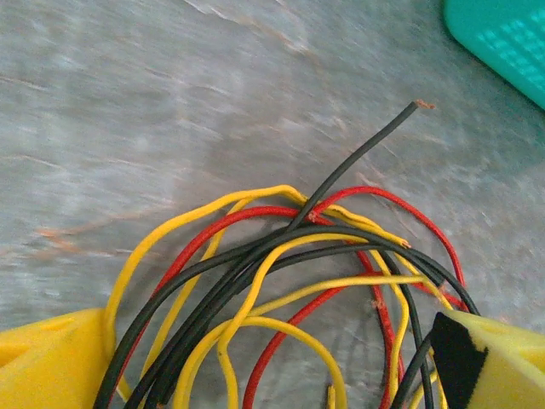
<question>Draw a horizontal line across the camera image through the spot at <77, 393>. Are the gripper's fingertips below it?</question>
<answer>no</answer>
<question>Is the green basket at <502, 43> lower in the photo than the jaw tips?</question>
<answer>no</answer>
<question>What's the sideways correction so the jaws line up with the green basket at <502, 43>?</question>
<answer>right by 12.9 cm</answer>
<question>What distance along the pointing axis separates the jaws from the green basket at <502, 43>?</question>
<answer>14.2 cm</answer>
